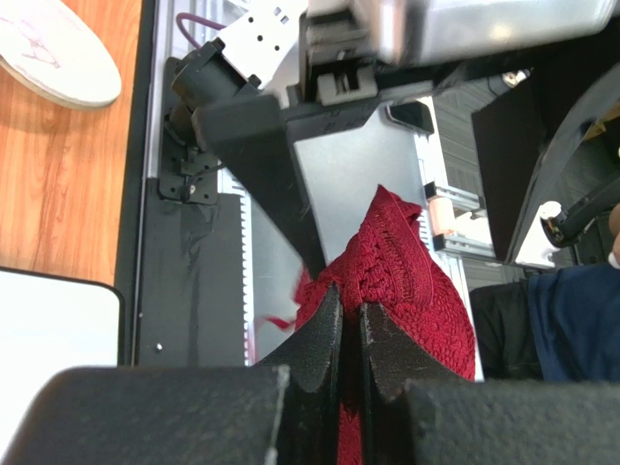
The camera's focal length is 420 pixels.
> Pixel [261, 289] and the bra at [400, 271]: distance? Give it in millimeters. Just the number.
418
> I'm wondering how far pixel [343, 285] is from pixel [440, 227]. Give it in millimeters. Just the number.
683
> Can you tell if pixel [185, 179] is closer to the camera than pixel [356, 88]?
Nope.
> Distance from camera: which is greater, pixel [440, 227] or the bra at [400, 271]?
pixel [440, 227]
> Of pixel [343, 285] and pixel [30, 115], which one is farther from the camera?
pixel [30, 115]
> How far is pixel [261, 289] from where the picture was taken? Give it in millimeters. Just the number.
541
> how far apart pixel [356, 88] and pixel [185, 179]
Give it in millimeters. Just the number.
410
> Please report the distance between the lens and pixel [197, 430]. Give it in millimeters. Just the number.
31
